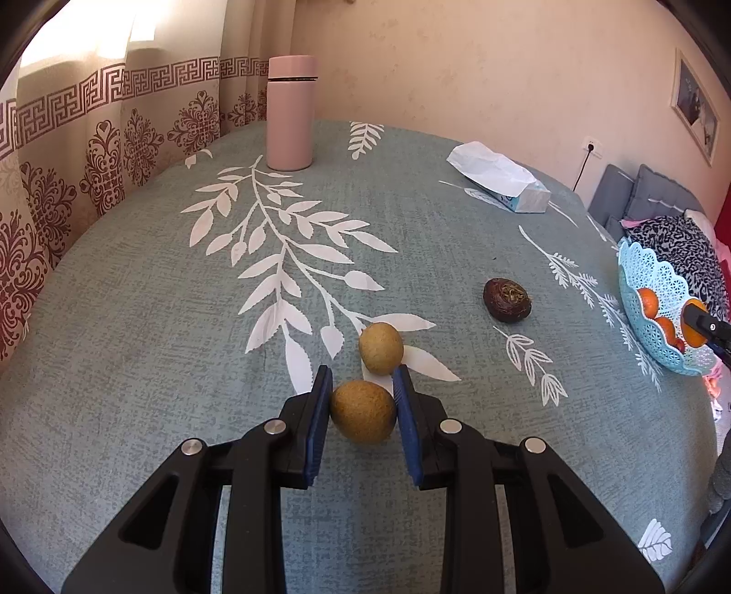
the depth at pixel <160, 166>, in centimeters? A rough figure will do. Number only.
38
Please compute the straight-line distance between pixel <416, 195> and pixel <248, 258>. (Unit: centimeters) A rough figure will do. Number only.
21
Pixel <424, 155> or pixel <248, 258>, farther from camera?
pixel <424, 155>
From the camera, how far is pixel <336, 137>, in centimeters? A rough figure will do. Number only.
44
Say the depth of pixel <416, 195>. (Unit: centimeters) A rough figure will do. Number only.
32
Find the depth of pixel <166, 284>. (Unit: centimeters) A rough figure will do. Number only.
17
